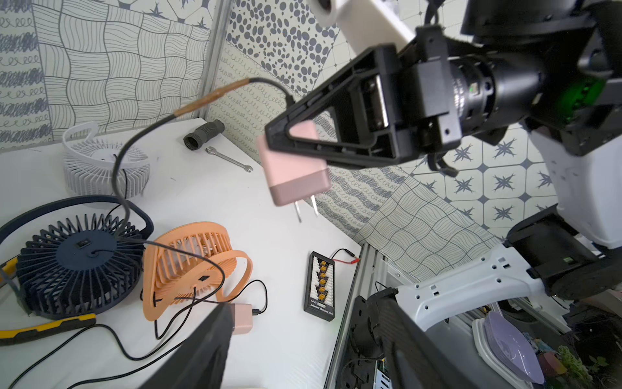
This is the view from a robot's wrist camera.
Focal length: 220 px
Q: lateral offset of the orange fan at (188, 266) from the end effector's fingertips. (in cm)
left by 17

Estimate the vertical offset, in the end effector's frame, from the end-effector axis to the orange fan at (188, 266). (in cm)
down by 15

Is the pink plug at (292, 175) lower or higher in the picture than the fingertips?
higher

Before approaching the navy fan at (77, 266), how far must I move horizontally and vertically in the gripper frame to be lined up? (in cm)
left by 30, down by 13

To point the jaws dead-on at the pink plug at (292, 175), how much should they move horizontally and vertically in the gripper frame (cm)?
left by 1, up by 3

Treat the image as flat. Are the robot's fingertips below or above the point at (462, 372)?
above

